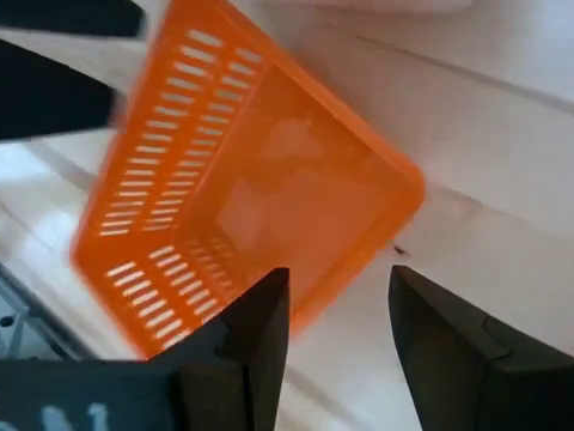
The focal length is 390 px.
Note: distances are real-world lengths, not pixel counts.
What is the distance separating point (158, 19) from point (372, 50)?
0.130 metres

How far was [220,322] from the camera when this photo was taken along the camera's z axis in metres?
0.071

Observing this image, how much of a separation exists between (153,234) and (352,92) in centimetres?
13.5

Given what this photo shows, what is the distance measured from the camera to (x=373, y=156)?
0.546 ft

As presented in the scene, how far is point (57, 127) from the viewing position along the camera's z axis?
10.6cm

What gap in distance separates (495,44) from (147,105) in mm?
141

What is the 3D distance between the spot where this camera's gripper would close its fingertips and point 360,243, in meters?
0.067

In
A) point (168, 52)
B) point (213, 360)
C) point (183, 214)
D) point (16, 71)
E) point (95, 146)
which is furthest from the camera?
point (95, 146)

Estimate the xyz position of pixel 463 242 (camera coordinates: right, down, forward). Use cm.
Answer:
(7.3, 1.1, 15.5)

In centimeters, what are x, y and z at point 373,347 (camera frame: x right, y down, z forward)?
(4.3, 6.5, 18.6)

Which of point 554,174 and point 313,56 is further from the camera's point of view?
point 313,56

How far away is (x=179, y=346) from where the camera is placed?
0.062 m

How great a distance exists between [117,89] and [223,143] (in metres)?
0.095

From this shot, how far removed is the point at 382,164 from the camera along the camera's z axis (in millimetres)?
165

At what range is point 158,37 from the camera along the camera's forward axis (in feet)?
0.502

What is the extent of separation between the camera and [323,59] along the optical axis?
0.567 ft

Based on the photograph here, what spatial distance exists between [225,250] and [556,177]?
0.525 feet

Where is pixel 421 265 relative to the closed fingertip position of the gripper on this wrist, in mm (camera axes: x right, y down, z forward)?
(45, 3, 58)

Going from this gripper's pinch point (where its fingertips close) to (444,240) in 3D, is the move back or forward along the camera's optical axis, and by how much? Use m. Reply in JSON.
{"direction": "forward", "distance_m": 0.051}

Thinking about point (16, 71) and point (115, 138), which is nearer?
point (16, 71)

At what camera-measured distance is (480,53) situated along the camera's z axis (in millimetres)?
140

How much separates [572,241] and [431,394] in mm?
98

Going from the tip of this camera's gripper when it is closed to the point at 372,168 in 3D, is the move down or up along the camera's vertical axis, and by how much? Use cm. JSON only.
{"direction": "up", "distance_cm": 4.0}

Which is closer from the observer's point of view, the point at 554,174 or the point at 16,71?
the point at 16,71

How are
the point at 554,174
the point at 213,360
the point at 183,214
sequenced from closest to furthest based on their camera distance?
the point at 213,360
the point at 554,174
the point at 183,214

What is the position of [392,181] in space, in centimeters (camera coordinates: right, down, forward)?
(4.6, -1.5, 16.4)

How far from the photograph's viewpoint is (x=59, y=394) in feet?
0.115
